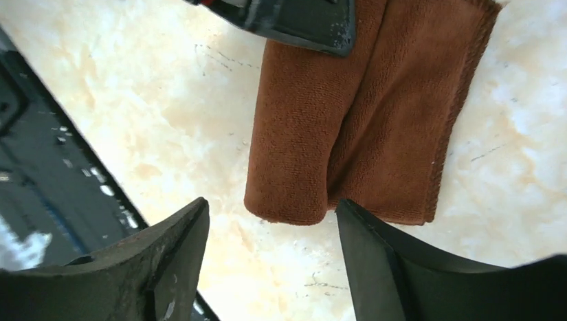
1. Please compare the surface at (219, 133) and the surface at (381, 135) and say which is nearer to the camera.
The surface at (381, 135)
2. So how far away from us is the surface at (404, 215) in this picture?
~18.5 centimeters
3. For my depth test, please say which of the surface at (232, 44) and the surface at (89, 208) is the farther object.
The surface at (89, 208)
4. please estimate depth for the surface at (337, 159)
~18.7 centimeters
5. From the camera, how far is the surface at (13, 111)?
~24.9 centimeters
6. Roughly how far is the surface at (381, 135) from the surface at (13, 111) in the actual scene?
~29.8 centimeters
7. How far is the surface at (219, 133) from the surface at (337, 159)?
~9.2 centimeters
